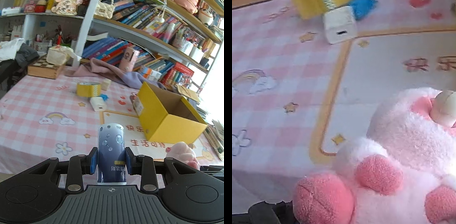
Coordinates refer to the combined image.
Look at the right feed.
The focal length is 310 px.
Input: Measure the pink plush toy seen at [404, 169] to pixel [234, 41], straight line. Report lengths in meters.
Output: 0.493 m
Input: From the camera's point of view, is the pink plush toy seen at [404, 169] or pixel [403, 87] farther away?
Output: Pixel [403, 87]
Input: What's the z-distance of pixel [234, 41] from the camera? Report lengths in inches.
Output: 20.6 in
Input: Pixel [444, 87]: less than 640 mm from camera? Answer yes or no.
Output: Yes
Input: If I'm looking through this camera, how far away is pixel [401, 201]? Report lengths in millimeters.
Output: 98 mm
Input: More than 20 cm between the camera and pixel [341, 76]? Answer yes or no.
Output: Yes
